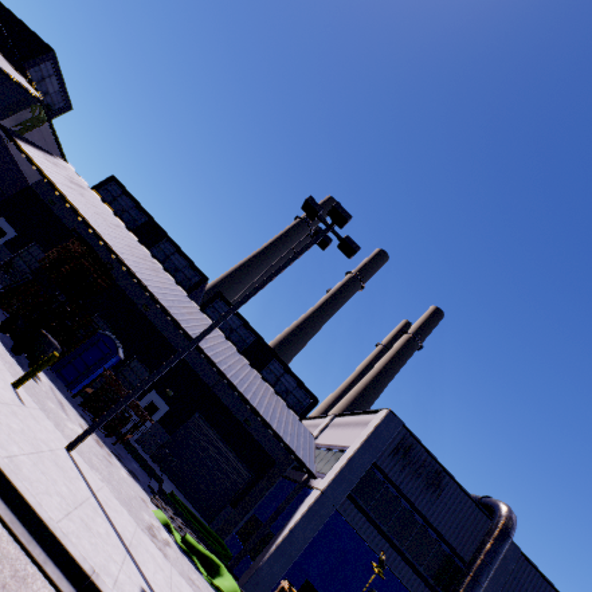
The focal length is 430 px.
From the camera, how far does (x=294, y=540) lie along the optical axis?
18461mm

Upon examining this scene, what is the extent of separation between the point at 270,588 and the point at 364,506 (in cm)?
512

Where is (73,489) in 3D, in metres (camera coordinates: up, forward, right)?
(-3.81, 8.61, -4.42)

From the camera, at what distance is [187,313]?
79.1ft

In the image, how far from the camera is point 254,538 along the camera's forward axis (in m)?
19.4

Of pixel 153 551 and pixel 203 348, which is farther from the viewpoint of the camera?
pixel 203 348

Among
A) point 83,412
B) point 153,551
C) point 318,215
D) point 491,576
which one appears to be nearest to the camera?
point 153,551

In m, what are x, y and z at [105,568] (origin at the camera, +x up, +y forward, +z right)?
(-4.32, 6.98, -3.04)

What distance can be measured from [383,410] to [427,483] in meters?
3.85

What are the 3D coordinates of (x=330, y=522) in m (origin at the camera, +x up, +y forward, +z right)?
(-9.89, 19.23, 1.50)

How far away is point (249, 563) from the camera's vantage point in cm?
1958

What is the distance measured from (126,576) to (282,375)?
934 inches

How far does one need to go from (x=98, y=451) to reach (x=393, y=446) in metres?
13.1

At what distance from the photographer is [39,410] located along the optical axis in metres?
11.2

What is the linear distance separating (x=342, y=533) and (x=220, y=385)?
11.2 meters

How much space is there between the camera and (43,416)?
10994mm

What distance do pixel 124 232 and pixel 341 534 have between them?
66.9ft

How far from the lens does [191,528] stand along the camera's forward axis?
18.5m

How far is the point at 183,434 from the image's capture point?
25.7m

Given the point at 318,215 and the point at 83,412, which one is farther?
the point at 83,412

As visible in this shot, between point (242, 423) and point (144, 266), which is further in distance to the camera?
point (242, 423)

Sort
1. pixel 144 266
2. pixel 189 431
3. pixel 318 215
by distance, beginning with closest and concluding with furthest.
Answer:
pixel 318 215 → pixel 144 266 → pixel 189 431

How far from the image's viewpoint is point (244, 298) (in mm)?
12738
